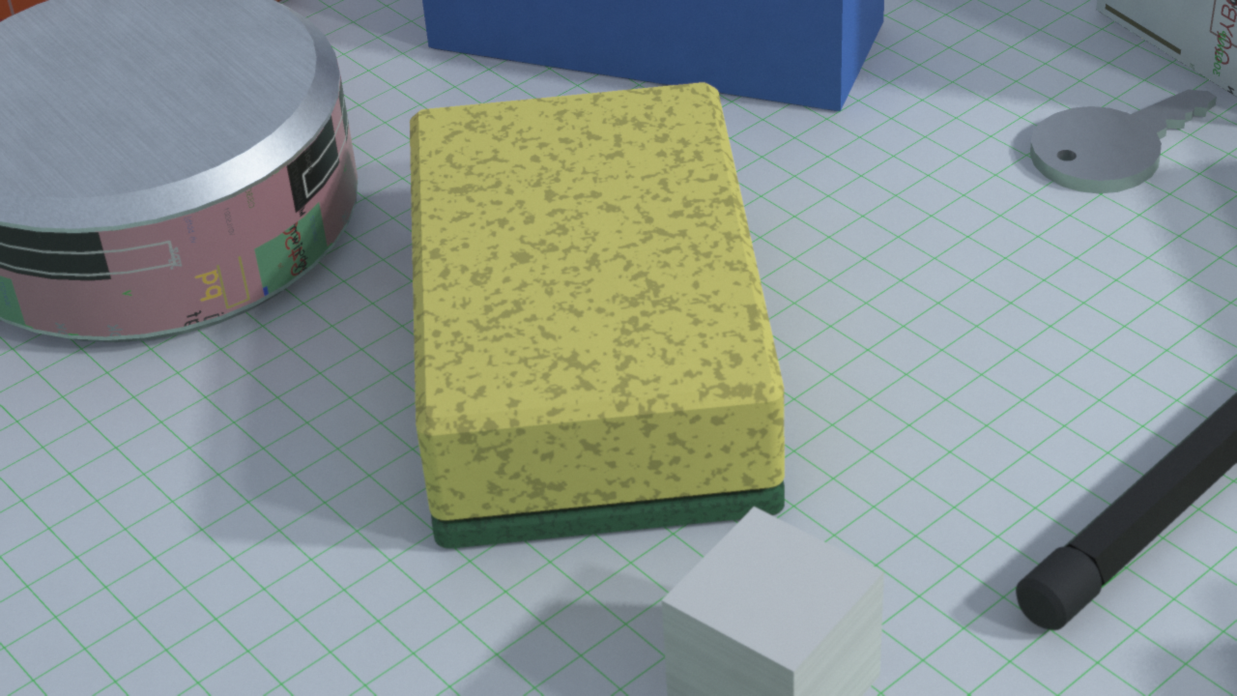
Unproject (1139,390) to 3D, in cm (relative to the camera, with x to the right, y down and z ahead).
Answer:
(9.5, 0.8, 38.0)

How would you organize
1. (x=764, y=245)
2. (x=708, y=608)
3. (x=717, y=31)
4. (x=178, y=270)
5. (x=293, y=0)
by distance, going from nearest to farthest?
(x=708, y=608) → (x=178, y=270) → (x=764, y=245) → (x=717, y=31) → (x=293, y=0)

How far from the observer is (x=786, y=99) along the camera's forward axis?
454 millimetres

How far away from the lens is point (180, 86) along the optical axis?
410mm

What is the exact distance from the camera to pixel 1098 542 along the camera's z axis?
0.34 meters

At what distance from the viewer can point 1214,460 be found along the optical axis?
0.35 meters

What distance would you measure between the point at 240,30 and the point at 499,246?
0.289 feet

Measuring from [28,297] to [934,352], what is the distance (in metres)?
0.17

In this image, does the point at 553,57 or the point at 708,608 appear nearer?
the point at 708,608

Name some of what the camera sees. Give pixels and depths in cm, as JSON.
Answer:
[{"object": "key", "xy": [1110, 142], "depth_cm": 43.3}]

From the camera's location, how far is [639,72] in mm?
463

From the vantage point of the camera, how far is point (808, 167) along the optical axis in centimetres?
43.7

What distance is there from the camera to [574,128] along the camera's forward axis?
401mm

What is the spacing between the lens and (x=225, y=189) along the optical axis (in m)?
0.39

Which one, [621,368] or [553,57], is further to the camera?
[553,57]

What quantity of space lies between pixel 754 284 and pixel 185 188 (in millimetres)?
108

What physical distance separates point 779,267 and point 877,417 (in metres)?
0.05

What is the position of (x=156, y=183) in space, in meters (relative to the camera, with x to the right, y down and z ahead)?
(-0.085, -0.030, 0.386)
